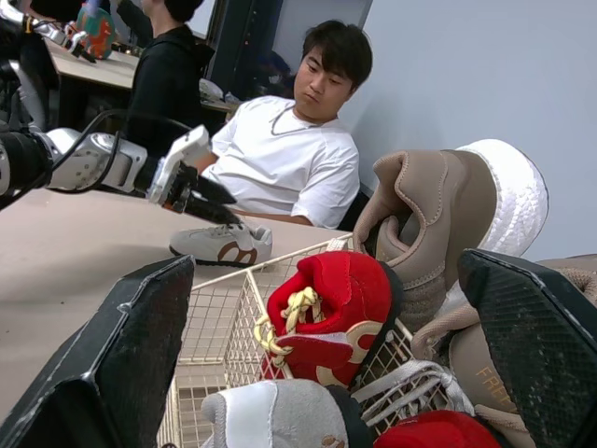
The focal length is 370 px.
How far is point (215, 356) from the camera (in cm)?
38.3
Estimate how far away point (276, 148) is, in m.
1.042
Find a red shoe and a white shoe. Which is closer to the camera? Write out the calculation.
Red shoe: pixel (332, 313), depth ≈ 22.0 cm
White shoe: pixel (235, 245), depth ≈ 54.0 cm
Depths: 22.0 < 54.0
Closer to the camera: red shoe
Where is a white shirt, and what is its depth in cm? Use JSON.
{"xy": [297, 170], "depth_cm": 100.5}
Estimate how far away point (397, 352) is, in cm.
23.2
